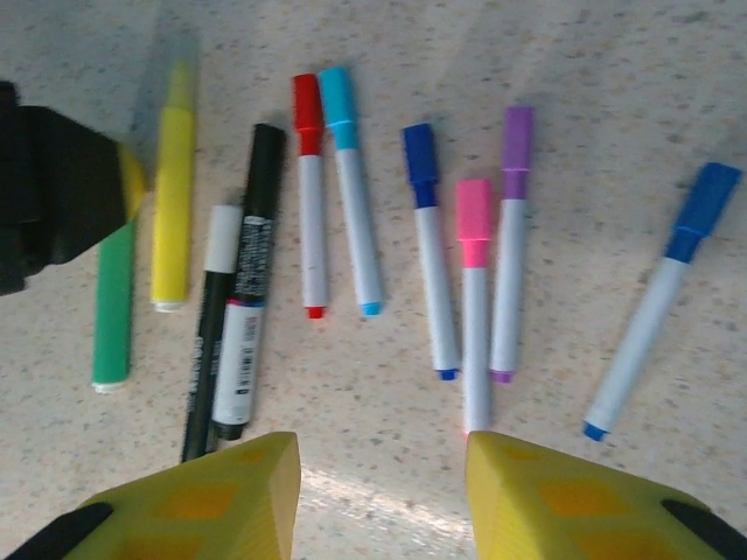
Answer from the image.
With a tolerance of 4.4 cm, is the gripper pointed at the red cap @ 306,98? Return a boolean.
False
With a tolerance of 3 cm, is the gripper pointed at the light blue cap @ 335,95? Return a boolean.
False
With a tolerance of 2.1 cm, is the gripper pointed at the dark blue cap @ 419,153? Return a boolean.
False
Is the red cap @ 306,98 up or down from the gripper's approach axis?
Up
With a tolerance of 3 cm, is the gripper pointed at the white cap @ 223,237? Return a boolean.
False
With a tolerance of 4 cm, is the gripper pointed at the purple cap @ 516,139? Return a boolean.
False
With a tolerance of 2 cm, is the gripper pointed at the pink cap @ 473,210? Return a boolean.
False
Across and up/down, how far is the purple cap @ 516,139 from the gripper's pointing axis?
Right 5.2 cm, up 4.5 cm
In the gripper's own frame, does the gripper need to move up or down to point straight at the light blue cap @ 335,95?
Up
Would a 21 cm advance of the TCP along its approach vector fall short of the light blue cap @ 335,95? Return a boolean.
False
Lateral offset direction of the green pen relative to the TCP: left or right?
Left
